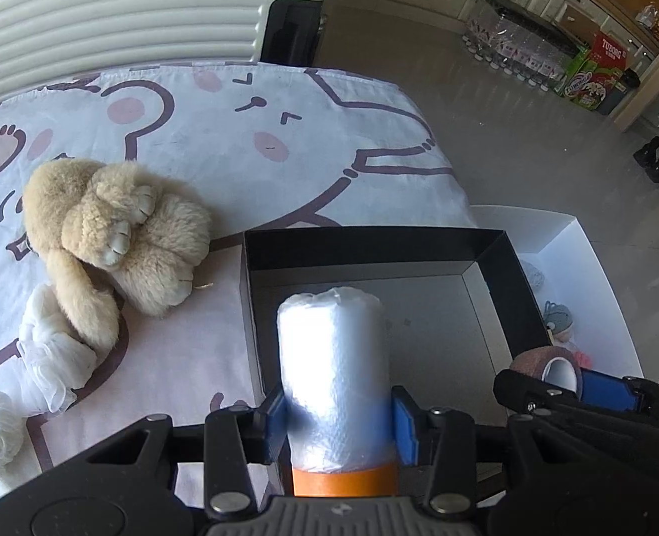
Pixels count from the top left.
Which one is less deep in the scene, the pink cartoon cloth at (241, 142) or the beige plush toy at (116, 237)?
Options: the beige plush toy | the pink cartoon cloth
the beige plush toy
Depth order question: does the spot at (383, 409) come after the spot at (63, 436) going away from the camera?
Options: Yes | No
No
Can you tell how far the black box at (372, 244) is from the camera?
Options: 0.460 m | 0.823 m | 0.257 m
0.257 m
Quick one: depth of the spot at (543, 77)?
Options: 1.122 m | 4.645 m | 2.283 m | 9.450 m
1.122 m
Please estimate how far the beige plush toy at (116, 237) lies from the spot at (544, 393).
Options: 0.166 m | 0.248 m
0.248 m
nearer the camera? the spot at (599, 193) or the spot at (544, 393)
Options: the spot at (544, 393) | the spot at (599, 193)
the spot at (544, 393)
